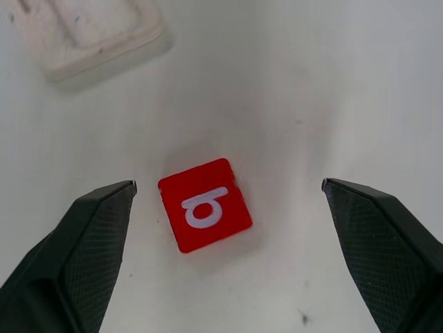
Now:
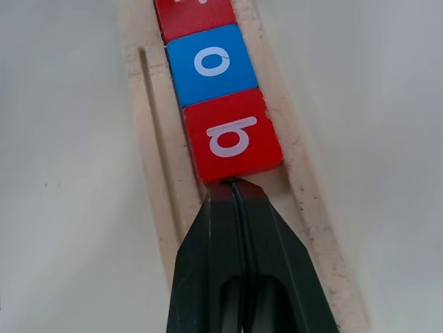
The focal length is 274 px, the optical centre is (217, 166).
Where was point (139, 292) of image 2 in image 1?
out of view
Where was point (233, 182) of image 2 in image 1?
on the gripper
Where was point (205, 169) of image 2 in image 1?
moved
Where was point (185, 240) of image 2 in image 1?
on the gripper
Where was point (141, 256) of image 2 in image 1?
out of view
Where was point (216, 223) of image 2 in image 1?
on the gripper
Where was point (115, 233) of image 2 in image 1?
out of view
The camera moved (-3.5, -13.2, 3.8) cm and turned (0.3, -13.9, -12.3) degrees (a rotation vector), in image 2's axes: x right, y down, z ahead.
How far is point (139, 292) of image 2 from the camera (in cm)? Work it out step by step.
Match in image 1: out of view, so can't triangulate
Estimated depth ~ 10.7 cm
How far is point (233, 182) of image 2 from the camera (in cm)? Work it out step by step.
Match in image 1: it moves with the camera, so can't triangulate
Estimated depth ~ 9.3 cm
